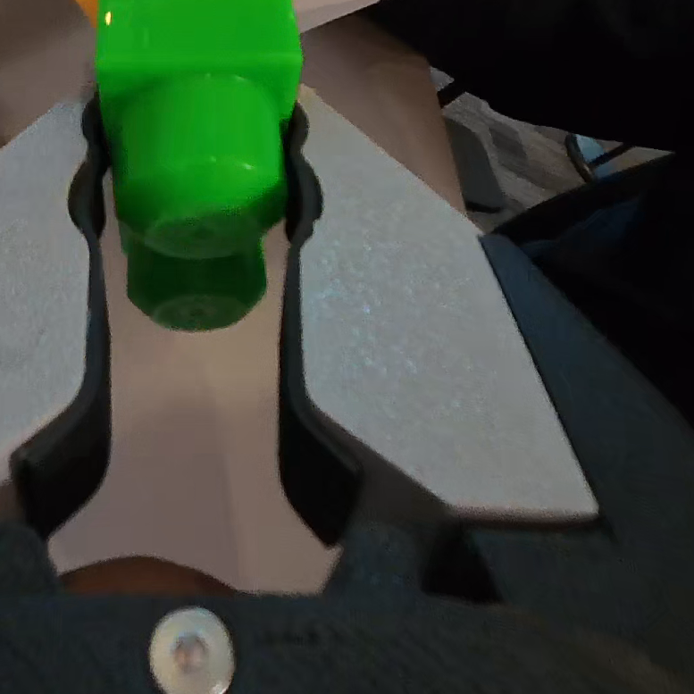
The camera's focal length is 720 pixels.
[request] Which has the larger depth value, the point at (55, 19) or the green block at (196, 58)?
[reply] The point at (55, 19).
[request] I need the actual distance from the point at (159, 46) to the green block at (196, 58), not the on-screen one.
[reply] Approx. 0.6 cm.
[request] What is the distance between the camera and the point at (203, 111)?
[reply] Approx. 9.8 cm.
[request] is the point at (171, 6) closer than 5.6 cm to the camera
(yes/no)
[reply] No.
